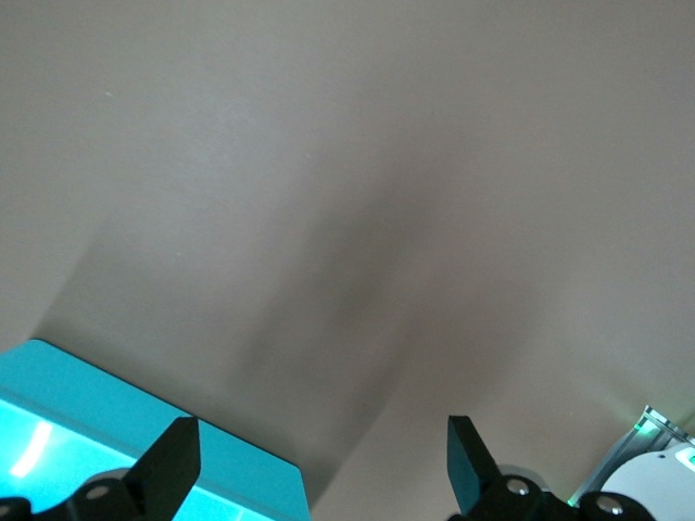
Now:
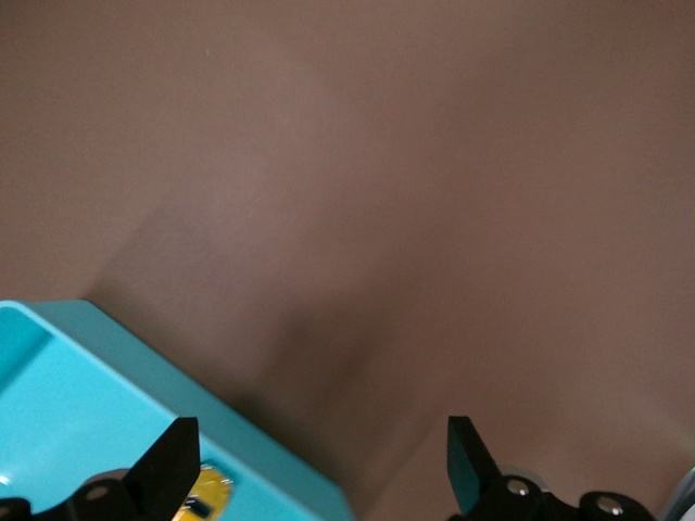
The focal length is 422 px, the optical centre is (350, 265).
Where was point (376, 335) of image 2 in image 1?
[306, 360]
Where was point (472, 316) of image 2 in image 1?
[399, 336]
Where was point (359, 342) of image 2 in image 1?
[291, 366]
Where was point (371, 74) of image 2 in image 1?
[285, 109]
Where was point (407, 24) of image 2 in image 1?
[321, 49]
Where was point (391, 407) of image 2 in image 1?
[324, 418]
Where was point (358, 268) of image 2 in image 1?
[285, 302]
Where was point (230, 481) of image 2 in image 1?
hidden
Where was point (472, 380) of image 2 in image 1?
[400, 391]
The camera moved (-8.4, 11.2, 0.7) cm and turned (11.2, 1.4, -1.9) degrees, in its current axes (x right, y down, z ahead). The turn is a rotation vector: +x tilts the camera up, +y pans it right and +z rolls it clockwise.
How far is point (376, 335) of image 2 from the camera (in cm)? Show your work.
In image 1: (306, 360)
Lens distortion: small
With the camera's turn undone = (306, 360) rotated by (-11.2, -1.4, 1.9) degrees = (287, 450)
Shift in y = 450 − 335 = 115 px
Pixels from centre = 450 − 265 = 185 px
Depth = (focal length × move down − pixels from centre × move ahead) / shift = (422 × 11.2 − 185 × 0.7) / 115 = (4726.4 − 129.5) / 115 = 4596.9 / 115 = 40.0 cm
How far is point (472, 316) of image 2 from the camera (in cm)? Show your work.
In image 1: (399, 336)
Lens distortion: small
With the camera's turn undone = (399, 336) rotated by (-11.2, -1.4, 1.9) degrees = (387, 426)
Shift in y = 426 − 316 = 110 px
Pixels from centre = 426 − 265 = 161 px
Depth = (focal length × move down − pixels from centre × move ahead) / shift = (422 × 11.2 − 161 × 0.7) / 110 = (4726.4 − 112.7) / 110 = 4613.7 / 110 = 41.9 cm
